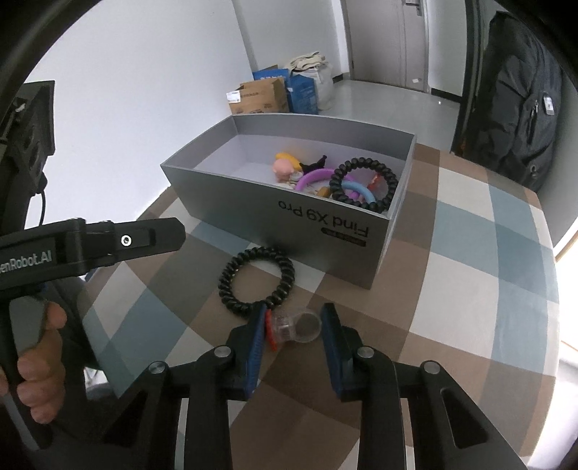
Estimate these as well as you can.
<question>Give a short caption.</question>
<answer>Gripper reaching for a small clear item beside a grey bin</answer>
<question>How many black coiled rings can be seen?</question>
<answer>There are two black coiled rings.</answer>
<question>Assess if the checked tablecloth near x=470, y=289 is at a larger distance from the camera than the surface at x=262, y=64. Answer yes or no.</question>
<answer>No.</answer>
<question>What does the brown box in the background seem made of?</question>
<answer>Cardboard</answer>
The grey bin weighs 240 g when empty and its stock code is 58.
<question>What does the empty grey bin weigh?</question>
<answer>240 g</answer>
